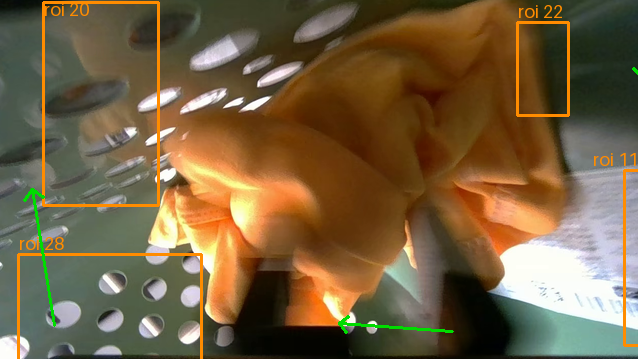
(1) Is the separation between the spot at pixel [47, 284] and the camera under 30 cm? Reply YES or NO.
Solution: YES
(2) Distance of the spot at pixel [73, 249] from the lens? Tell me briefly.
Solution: It's about 17.8 cm away.
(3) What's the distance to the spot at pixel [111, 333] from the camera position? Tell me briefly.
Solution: 19.1 cm or so.
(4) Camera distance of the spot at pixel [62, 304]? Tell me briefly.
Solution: About 18.2 cm from the camera.
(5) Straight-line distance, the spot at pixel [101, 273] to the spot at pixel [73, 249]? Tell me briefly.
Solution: About 2.0 cm apart.
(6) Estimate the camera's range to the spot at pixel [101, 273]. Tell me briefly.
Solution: Around 18.8 cm.
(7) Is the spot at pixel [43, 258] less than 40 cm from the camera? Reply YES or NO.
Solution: YES
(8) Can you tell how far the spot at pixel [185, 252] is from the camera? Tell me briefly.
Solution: Roughly 20.5 cm from the viewpoint.
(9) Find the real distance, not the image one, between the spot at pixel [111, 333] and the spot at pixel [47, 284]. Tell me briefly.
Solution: Somewhere around 4.4 cm.
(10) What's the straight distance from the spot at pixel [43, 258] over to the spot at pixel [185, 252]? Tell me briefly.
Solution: Looks like 6.9 cm.
